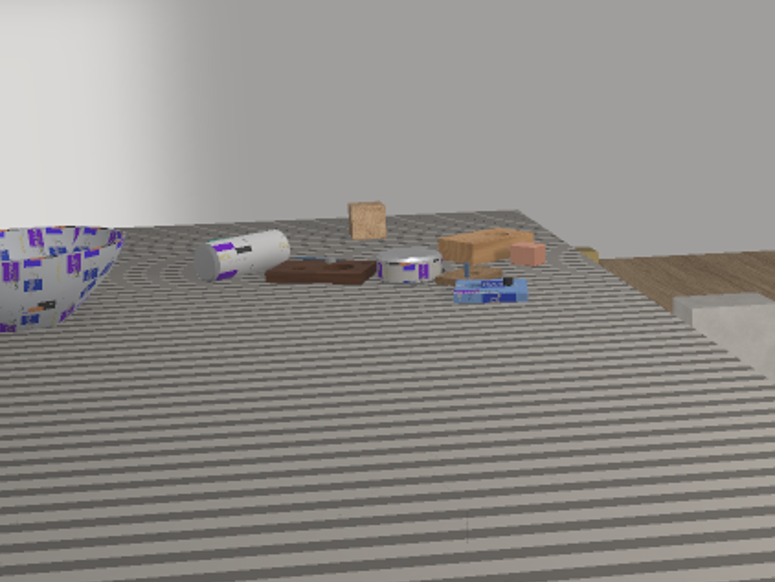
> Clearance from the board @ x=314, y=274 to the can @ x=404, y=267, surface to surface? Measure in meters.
0.013 m
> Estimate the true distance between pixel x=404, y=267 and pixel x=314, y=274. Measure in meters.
0.122 m
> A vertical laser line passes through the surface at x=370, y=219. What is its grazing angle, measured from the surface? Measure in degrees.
0 degrees
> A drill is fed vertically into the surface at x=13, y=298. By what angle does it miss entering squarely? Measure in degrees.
51 degrees
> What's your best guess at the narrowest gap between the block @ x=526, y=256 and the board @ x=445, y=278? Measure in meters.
0.071 m
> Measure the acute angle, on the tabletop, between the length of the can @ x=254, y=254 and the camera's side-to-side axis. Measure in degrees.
49 degrees
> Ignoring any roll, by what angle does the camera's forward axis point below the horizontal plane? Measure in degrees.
13 degrees
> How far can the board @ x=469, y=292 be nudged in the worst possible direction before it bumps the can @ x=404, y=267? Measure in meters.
0.047 m
